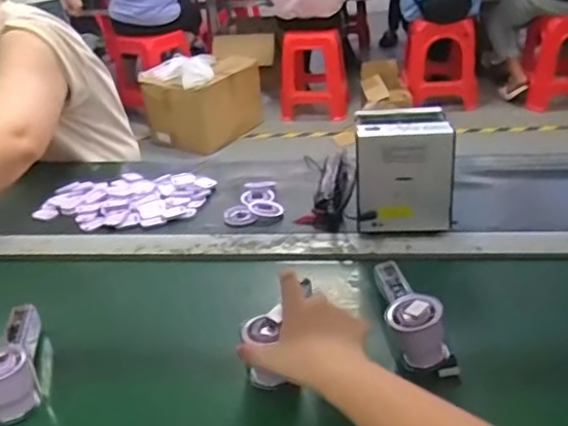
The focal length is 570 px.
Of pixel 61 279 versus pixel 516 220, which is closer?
pixel 61 279

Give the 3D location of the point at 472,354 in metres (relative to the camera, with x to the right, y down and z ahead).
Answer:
(0.305, 0.229, 0.925)

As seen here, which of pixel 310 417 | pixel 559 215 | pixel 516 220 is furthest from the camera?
pixel 516 220

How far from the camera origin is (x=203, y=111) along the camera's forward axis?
9.028 feet

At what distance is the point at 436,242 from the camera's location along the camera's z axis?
77.4cm

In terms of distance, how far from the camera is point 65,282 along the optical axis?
797 millimetres

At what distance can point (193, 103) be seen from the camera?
2.737m

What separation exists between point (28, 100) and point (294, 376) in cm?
70.9

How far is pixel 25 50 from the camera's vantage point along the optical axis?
1002 millimetres

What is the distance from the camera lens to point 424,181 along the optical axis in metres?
0.747

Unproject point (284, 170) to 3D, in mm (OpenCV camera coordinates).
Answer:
(1, -82, 1098)

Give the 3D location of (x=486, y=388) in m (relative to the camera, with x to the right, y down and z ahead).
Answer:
(0.326, 0.283, 0.924)

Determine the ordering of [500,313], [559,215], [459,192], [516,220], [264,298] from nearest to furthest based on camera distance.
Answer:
[264,298] < [500,313] < [559,215] < [516,220] < [459,192]

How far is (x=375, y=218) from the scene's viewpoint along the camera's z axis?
2.549 feet

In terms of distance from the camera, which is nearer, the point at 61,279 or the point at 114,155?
the point at 61,279

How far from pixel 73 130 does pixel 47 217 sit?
269mm

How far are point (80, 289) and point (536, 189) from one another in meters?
0.754

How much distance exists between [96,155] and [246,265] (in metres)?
0.598

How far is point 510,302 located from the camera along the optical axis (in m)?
0.832

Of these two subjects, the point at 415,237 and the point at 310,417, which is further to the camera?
the point at 415,237

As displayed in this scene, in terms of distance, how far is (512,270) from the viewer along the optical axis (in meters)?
0.807

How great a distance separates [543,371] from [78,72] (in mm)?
964

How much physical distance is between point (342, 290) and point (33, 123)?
59.2 centimetres
